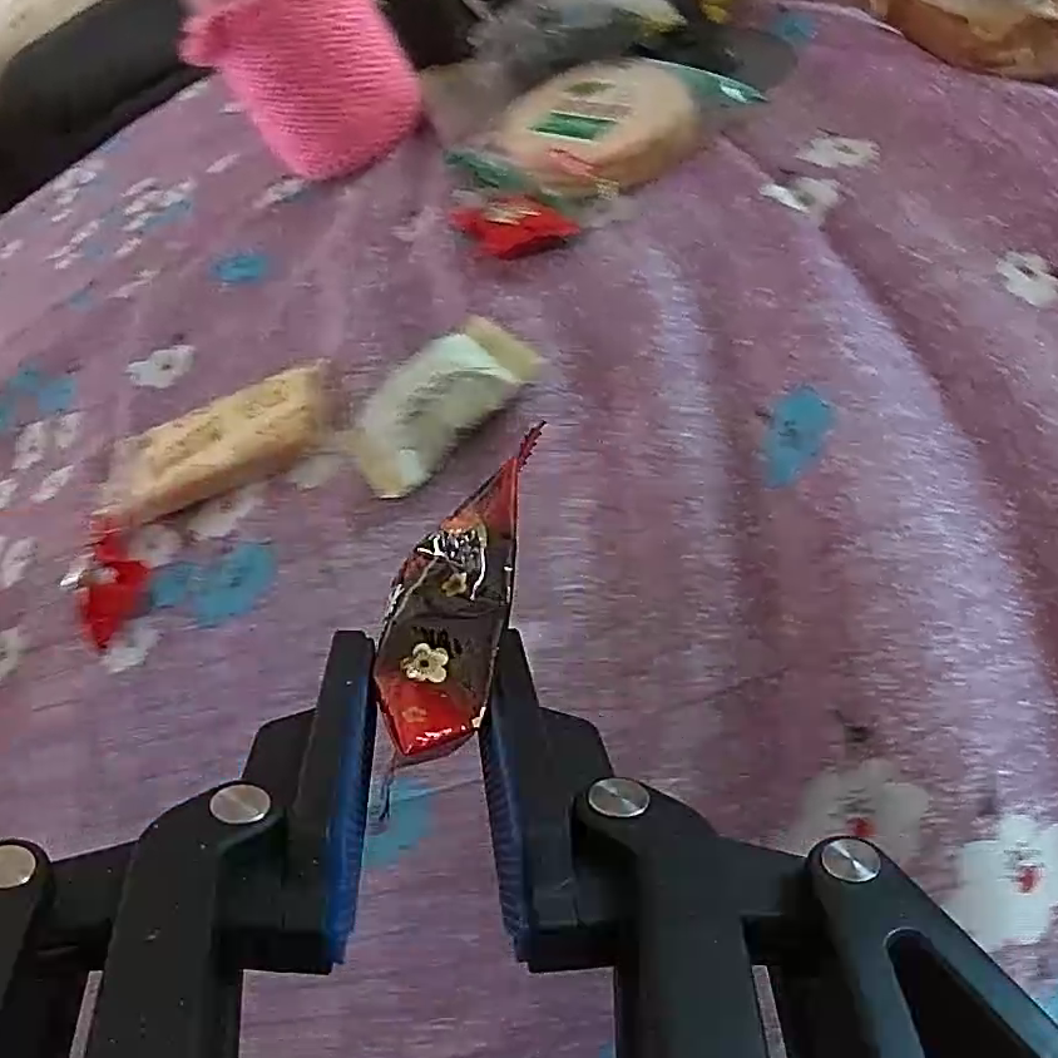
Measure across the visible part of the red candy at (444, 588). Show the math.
Real span ≈ 1.8 cm
Endpoints: (397, 576), (510, 606)
Span in the image = √((510 − 397)² + (606 − 576)²) = 117 px
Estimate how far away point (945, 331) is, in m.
0.157
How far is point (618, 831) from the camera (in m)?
0.071
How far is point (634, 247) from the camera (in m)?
0.224
